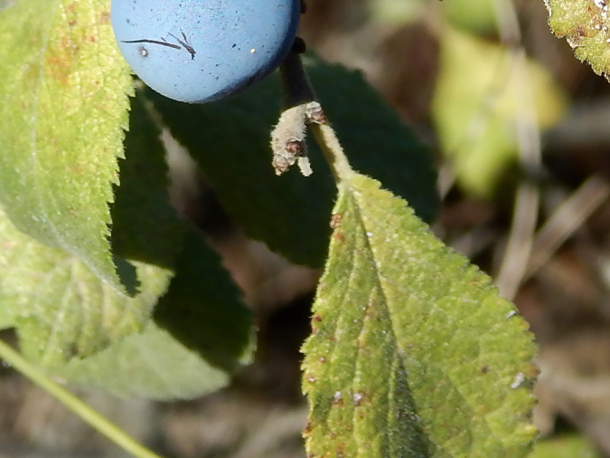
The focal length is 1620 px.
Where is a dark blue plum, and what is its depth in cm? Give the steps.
Pixel: (203, 10)
Endpoints: (112, 4), (296, 17)
Apparent size = √((296 − 112)² + (17 − 4)²) = 184 px
Real size ≈ 1.2 cm
Depth = focal length × real size ÷ apparent size = 1620 × 1.2 ÷ 184 = 10.6 cm
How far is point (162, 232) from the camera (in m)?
0.12
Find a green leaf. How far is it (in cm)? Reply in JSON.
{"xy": [416, 404], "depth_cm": 11.6}
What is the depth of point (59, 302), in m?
0.13
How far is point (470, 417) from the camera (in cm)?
11.7
